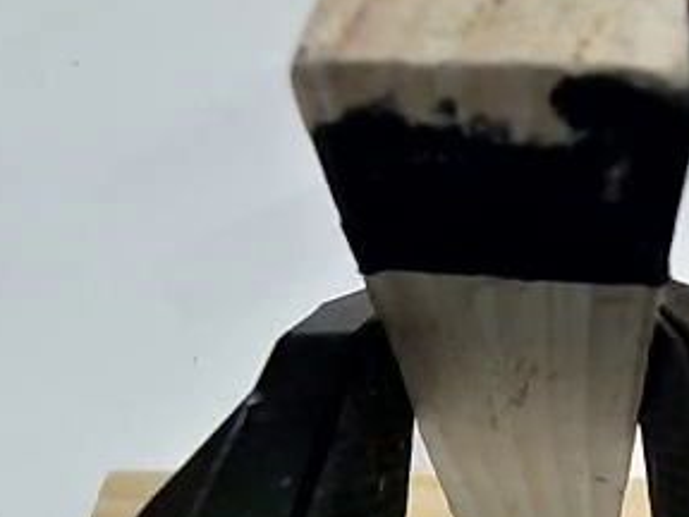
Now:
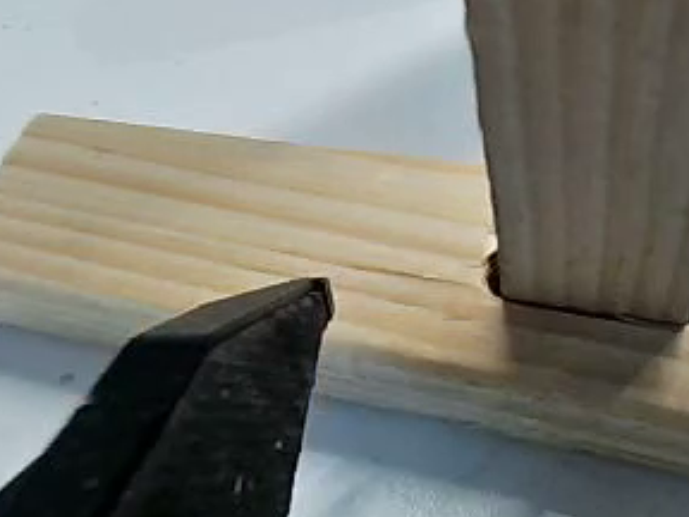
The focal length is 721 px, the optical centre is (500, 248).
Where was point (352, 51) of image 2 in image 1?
hidden
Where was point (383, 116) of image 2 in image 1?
hidden
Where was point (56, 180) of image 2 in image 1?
hidden
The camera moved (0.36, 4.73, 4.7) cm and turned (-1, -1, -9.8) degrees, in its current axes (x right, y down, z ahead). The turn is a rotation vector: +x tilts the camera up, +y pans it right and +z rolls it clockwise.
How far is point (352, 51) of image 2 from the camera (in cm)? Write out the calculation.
In image 1: hidden, so can't triangulate
Depth: about 17.6 cm
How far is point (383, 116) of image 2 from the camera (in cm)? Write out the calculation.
In image 1: hidden, so can't triangulate
Depth: about 15.8 cm
